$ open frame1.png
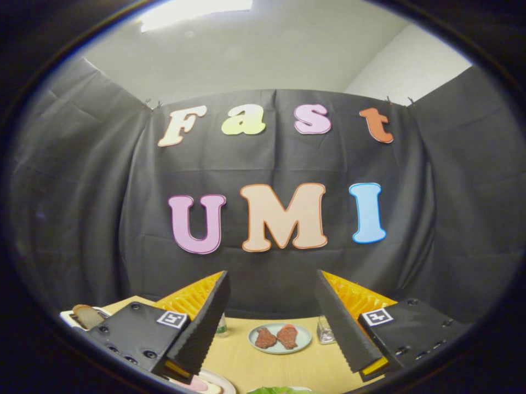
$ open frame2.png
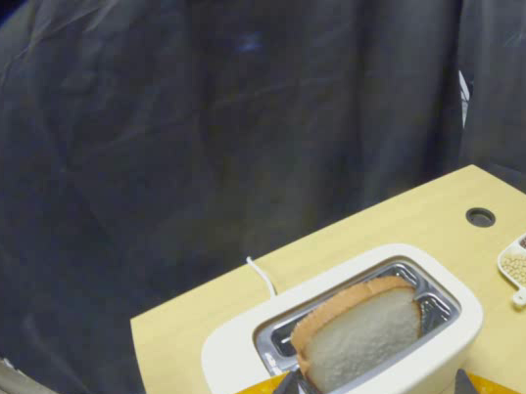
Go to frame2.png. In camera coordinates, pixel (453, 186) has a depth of 0.578 m.
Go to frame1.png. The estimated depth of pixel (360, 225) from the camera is 0.685 m.
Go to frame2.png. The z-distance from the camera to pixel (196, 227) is 0.764 m.
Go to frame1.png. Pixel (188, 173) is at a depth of 0.826 m.
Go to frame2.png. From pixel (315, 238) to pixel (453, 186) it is 0.318 m.
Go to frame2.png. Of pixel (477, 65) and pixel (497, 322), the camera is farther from pixel (477, 65).
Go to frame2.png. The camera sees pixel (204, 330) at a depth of 0.439 m.
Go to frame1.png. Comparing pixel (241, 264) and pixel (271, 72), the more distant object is pixel (271, 72).
